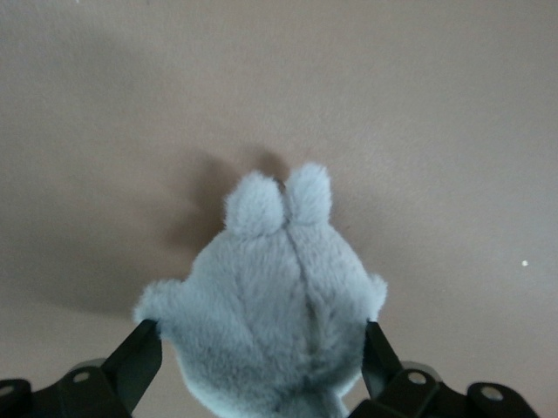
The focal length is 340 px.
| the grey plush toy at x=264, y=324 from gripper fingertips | 0.041 m |
